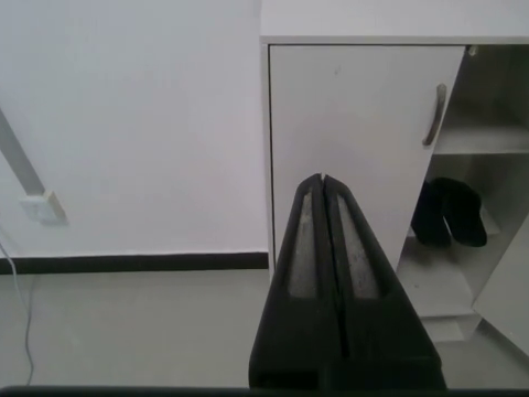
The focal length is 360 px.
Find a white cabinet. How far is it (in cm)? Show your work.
Position in the image: (362, 143)
Edges: (271, 156), (430, 158)
Apparent size = √((430 - 271)² + (158 - 156)²) = 159 px
Actual size ≈ 25.2 cm
Distance from the camera = focal length × actual size / apparent size = 360 × 25.2 / 159 = 57.1 cm
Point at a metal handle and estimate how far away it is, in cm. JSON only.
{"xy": [436, 116], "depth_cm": 51.6}
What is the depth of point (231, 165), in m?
0.916
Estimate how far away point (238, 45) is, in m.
0.726
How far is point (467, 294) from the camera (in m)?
0.943
